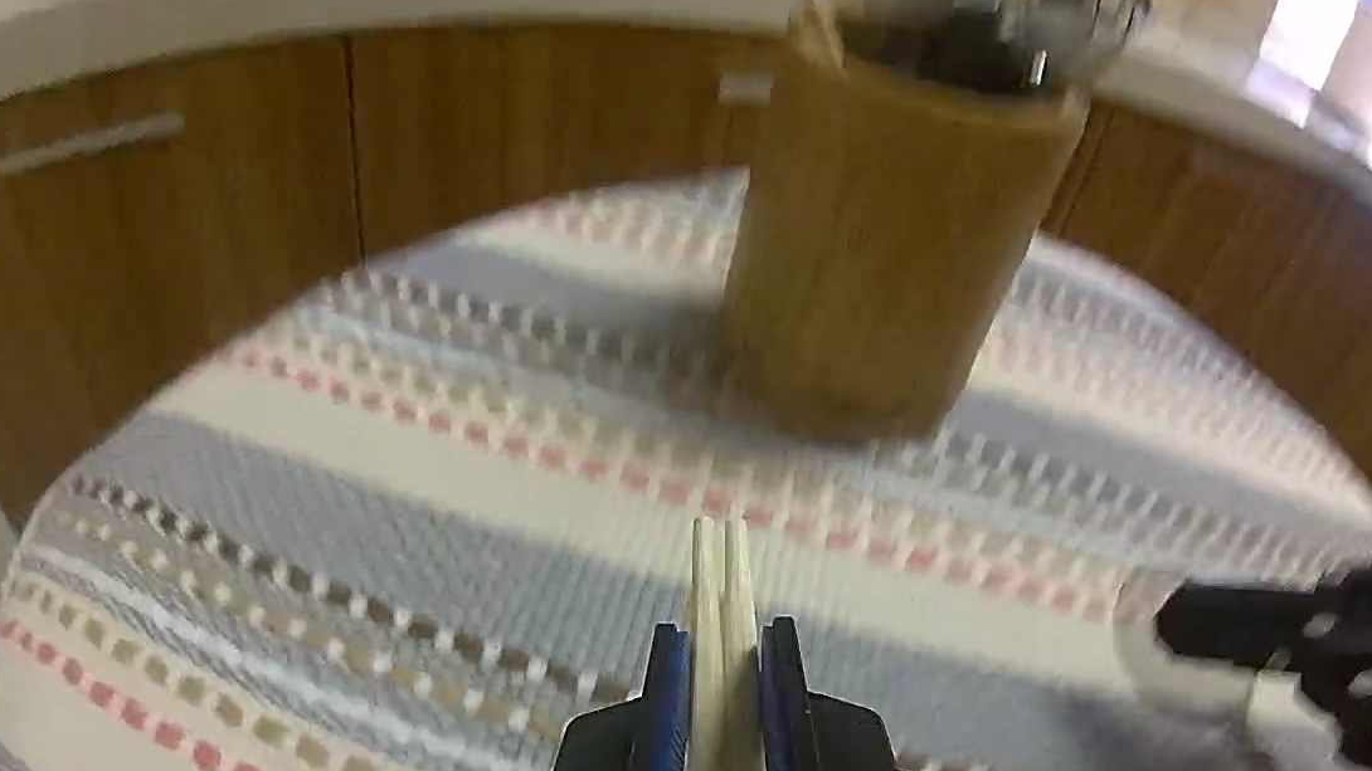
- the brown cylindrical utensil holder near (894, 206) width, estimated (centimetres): 8.6
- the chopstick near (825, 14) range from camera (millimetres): 199
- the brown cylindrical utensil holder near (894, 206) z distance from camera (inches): 7.8
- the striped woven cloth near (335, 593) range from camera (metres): 0.188
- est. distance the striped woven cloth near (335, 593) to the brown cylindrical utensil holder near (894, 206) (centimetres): 18.4
